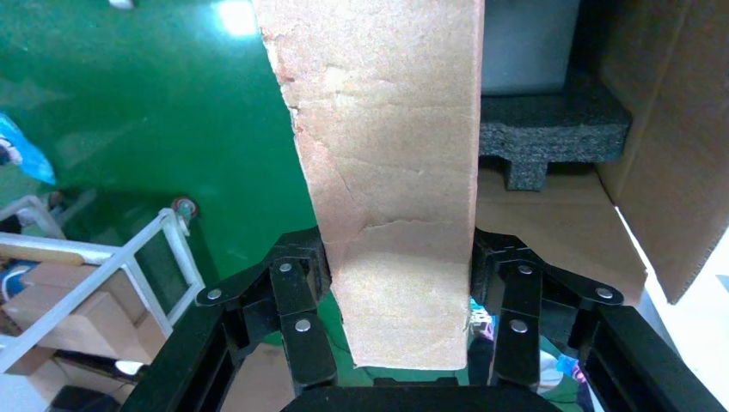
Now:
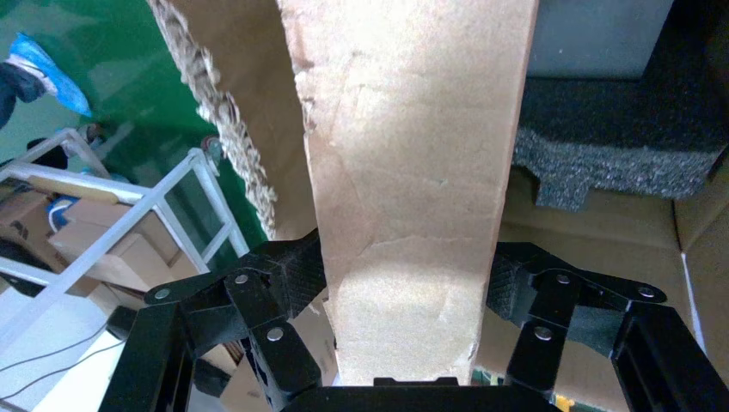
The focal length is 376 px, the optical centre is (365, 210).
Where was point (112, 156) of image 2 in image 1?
[72, 224]
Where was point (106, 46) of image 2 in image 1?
[80, 117]
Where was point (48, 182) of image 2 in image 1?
[5, 247]
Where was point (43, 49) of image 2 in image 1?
[13, 121]
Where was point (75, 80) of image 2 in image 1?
[42, 149]
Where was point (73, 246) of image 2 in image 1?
[31, 310]
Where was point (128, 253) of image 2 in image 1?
[94, 313]
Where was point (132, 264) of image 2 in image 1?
[98, 324]
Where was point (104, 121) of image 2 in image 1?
[67, 188]
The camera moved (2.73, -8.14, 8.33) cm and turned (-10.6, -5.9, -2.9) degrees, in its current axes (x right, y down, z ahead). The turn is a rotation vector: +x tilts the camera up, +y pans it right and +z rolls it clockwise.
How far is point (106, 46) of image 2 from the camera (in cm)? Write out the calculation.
Same point in image 1: (80, 117)
Lens distortion: small
Corrected for the turn = (80, 117) rotated by (10.6, 5.9, 2.9) degrees = (127, 35)
Parallax in x = 127 - 106 = 21 px
Pixels from centre = 127 - 365 = -238 px
Depth = (focal length × move right - pixels from centre × move ahead) / parallax = (376 × 2.73 - (-238) × 8.33) / 21 = (1026.48 - (-1982.54)) / 21 = 3009.02 / 21 = 143.3 cm
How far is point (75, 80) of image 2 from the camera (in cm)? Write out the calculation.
Same point in image 1: (42, 149)
Lens distortion: small
Corrected for the turn = (42, 149) rotated by (10.6, 5.9, 2.9) degrees = (95, 67)
Parallax in x = 95 - 75 = 20 px
Pixels from centre = 95 - 365 = -270 px
Depth = (focal length × move right - pixels from centre × move ahead) / parallax = (376 × 2.73 - (-270) × 8.33) / 20 = (1026.48 - (-2249.1)) / 20 = 3275.58 / 20 = 163.8 cm
